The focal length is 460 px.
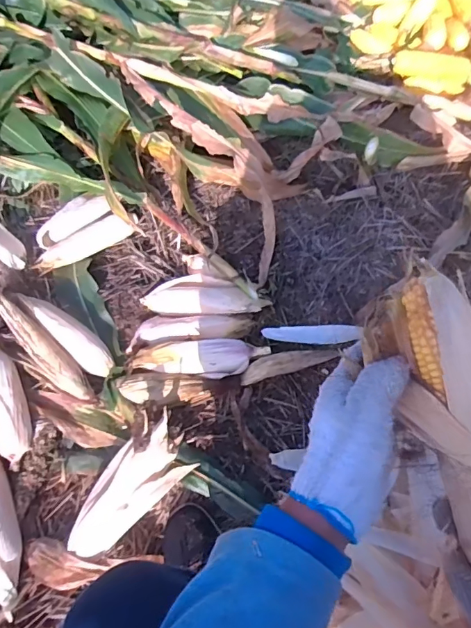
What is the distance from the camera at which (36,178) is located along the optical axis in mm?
1114

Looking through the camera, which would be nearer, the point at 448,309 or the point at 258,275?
the point at 448,309

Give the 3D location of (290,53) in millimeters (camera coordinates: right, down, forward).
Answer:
(140, -661, 1168)

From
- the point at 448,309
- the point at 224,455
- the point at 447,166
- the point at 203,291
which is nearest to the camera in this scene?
the point at 448,309

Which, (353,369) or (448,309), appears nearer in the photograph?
(448,309)

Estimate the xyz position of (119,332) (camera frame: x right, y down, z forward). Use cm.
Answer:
(-24.1, 3.8, 95.4)

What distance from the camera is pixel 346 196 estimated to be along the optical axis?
1.089 meters

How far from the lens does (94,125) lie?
1088 millimetres

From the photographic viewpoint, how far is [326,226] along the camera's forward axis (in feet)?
3.357

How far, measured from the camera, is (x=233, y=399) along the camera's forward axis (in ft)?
2.831

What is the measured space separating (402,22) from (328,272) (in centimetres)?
99.0

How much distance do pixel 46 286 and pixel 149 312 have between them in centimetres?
22.0

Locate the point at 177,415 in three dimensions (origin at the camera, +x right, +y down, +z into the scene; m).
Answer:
(-0.108, 0.189, 0.860)

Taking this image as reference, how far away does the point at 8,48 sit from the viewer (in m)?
1.229

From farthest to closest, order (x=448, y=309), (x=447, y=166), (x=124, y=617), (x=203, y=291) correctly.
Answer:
(x=447, y=166)
(x=203, y=291)
(x=124, y=617)
(x=448, y=309)

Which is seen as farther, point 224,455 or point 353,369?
point 224,455

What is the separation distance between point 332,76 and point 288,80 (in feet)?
0.462

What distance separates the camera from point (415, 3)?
56.73 inches

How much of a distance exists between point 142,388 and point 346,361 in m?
0.570

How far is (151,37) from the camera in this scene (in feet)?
3.775

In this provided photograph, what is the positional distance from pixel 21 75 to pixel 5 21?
20.6 cm

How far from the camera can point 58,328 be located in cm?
87.3

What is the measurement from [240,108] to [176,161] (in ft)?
0.666
